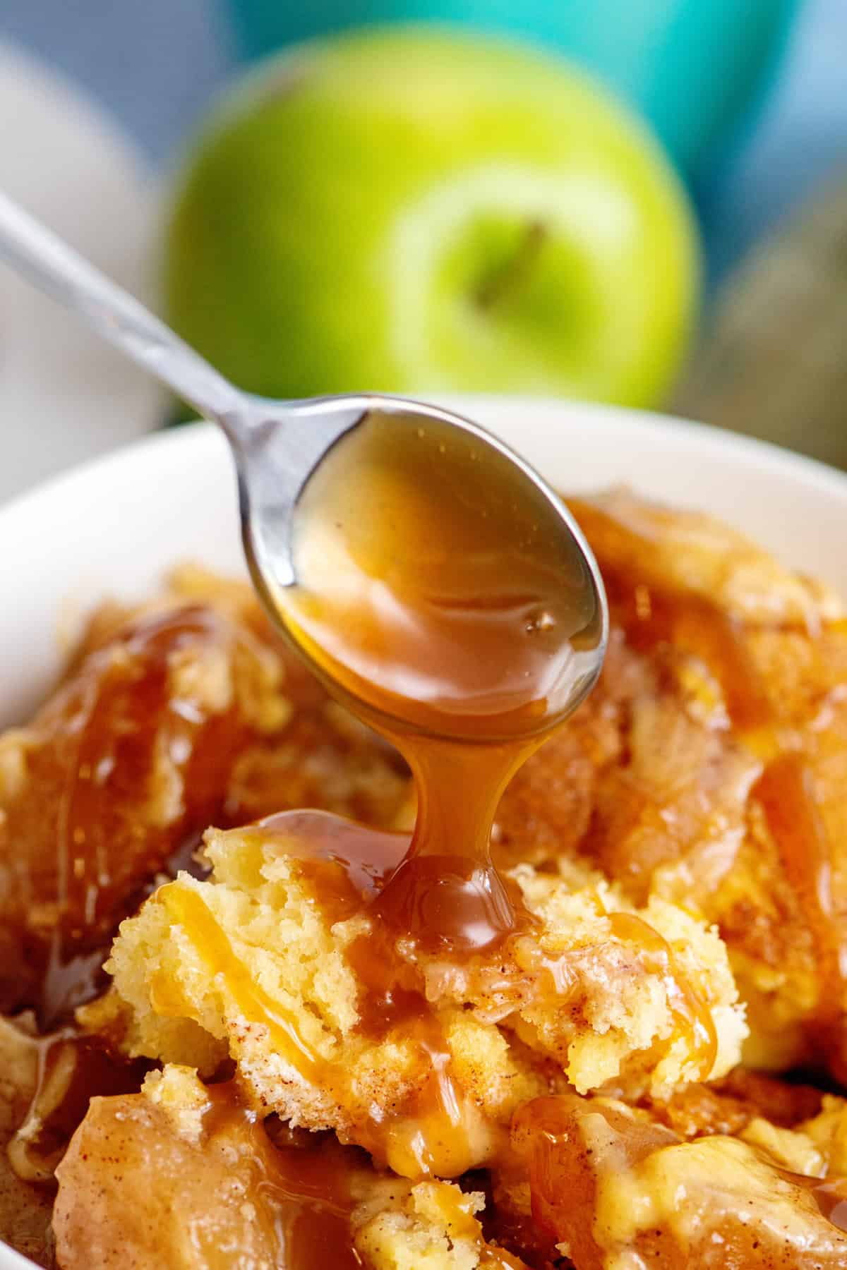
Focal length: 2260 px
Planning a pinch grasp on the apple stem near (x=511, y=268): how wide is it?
0.3 centimetres
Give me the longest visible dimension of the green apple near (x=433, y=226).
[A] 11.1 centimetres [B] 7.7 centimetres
B
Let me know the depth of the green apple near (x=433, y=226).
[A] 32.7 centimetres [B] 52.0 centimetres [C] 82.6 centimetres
A
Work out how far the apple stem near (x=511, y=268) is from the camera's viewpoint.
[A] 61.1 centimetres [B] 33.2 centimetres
B
